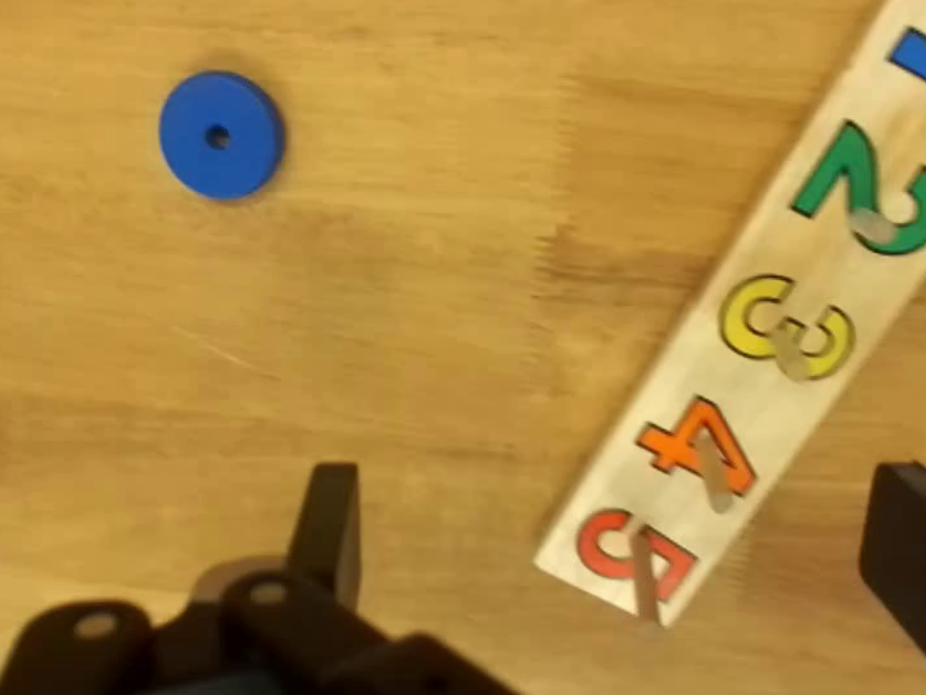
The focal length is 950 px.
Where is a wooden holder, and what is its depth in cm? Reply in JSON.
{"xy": [741, 379], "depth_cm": 30.4}
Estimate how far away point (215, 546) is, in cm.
35.6
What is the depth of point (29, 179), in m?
0.315
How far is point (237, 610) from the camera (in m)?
0.110
